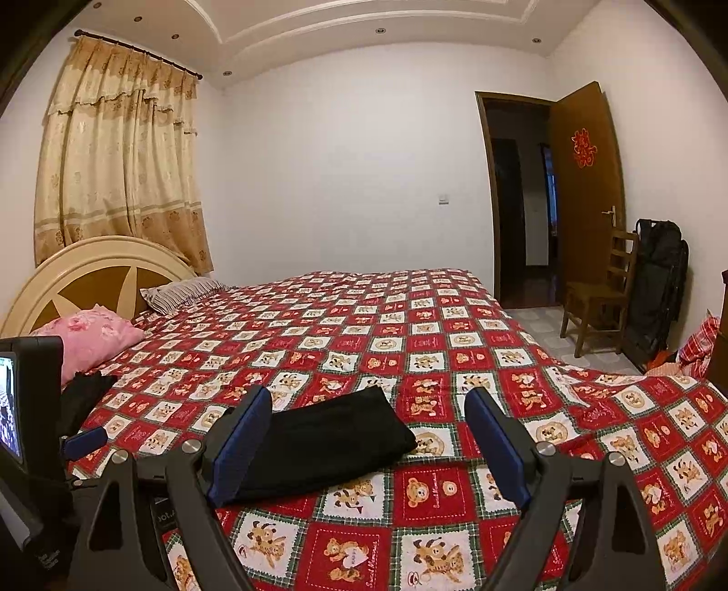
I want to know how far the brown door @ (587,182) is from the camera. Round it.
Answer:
approximately 1.6 m
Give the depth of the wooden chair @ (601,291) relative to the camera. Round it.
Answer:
approximately 1.4 m
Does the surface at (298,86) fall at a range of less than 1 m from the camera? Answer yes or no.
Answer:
no
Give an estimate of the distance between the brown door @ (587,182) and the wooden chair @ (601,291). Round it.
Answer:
approximately 1.0 m
